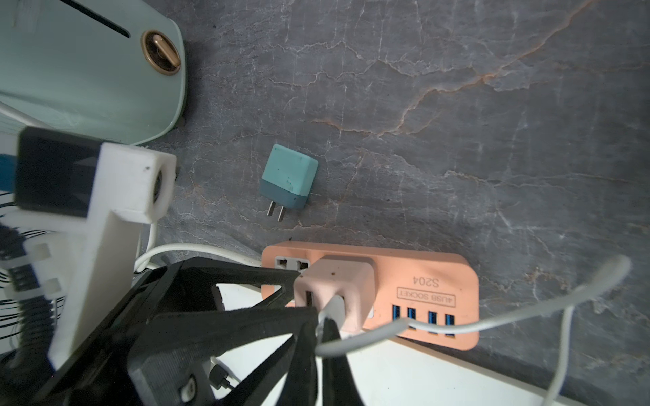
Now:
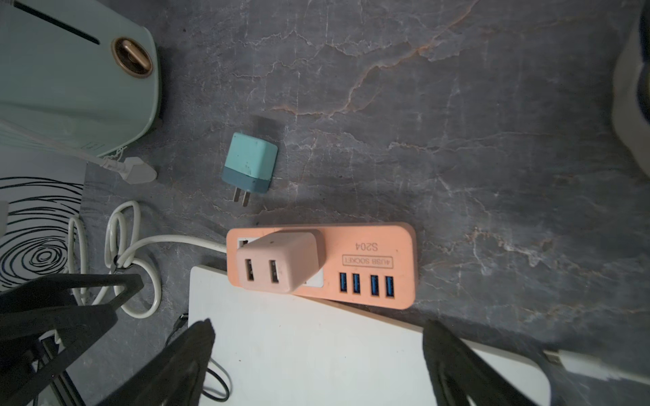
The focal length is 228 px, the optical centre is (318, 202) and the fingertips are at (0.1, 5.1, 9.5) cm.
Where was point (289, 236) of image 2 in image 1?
[349, 268]
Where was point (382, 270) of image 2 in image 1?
[443, 308]
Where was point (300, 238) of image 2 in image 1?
[362, 271]
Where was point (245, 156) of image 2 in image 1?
[286, 170]
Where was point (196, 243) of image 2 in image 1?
[223, 255]
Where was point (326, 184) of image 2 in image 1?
[371, 206]
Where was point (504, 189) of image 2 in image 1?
[571, 231]
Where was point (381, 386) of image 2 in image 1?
out of view
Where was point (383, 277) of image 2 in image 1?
[443, 315]
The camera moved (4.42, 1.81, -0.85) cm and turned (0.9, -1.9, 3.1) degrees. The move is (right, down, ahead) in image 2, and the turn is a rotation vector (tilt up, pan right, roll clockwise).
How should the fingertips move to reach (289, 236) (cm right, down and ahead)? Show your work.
Same point in image 1: (349, 268)
Lens distortion: small
Corrected for the turn = (349, 268) rotated by (-0.9, 1.9, -3.1) degrees = (361, 270)
Parallax in x = 361 - 289 = 72 px
Pixels from centre = 361 - 318 = 43 px
Depth = (focal length * move right - pixels from centre * move ahead) / parallax = (228 * 4.42 - 43 * (-0.85)) / 72 = (1007.76 - (-36.55)) / 72 = 1044.31 / 72 = 14.5 cm
Right of the camera = (x - centre x) * depth / focal length = (289 - 318) * 14.5 / 228 = -1.8 cm
Down from the camera = (y - centre y) * depth / focal length = (236 - 202) * 14.5 / 228 = 2.2 cm
Offset = (right, down, depth) - fingertips = (-1.8, 2.2, 14.5) - (0.1, 5.1, 9.5) = (-1.9, -2.9, 5.0) cm
If I closed now, would that point be between the fingertips? no
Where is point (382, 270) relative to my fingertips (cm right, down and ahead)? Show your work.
Same point in image 1: (443, 308)
Lens distortion: small
Corrected for the turn = (443, 308) rotated by (-0.9, 1.9, -3.1) degrees = (460, 307)
Parallax in x = 460 - 382 = 78 px
Pixels from centre = 460 - 318 = 142 px
Depth = (focal length * move right - pixels from centre * move ahead) / parallax = (228 * 4.42 - 142 * (-0.85)) / 78 = (1007.76 - (-120.7)) / 78 = 1128.46 / 78 = 14.5 cm
Right of the camera: about 4.1 cm
Down from the camera: about 4.1 cm
Offset = (right, down, depth) - fingertips = (4.1, 4.1, 14.5) - (0.1, 5.1, 9.5) = (4.0, -1.0, 5.0) cm
If I closed now, would that point be between the fingertips? no
